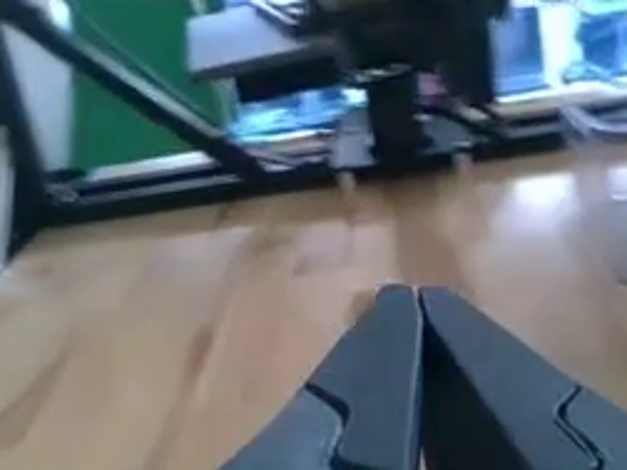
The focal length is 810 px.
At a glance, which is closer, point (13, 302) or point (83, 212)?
point (13, 302)

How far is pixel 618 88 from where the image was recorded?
0.807 m

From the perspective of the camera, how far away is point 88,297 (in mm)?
633

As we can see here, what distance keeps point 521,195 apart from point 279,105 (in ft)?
1.733

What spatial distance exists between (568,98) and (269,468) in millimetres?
804

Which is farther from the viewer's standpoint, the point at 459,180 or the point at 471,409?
the point at 459,180

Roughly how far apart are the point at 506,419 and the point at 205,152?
74.4 centimetres

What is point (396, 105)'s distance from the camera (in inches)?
29.04

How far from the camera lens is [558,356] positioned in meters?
0.431

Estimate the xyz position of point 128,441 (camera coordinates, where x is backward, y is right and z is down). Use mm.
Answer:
(-442, -98, 109)

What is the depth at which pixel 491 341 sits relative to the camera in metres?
0.085

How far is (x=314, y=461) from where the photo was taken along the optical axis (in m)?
0.062

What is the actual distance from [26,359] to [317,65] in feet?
2.139

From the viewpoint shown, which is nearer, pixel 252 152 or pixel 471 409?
pixel 471 409

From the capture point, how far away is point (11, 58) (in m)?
0.748

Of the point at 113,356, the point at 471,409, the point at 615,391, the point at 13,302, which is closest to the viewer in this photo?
the point at 471,409

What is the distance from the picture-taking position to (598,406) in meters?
0.071

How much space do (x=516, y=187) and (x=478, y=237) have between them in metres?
0.095

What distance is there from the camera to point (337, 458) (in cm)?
6.2

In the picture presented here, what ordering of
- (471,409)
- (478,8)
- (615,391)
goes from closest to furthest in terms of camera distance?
1. (471,409)
2. (615,391)
3. (478,8)

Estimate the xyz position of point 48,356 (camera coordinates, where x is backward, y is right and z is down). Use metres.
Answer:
(-0.553, -0.176, 0.081)

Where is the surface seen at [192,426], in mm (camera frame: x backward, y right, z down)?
(-445, -64, 102)

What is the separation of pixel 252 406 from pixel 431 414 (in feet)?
1.221
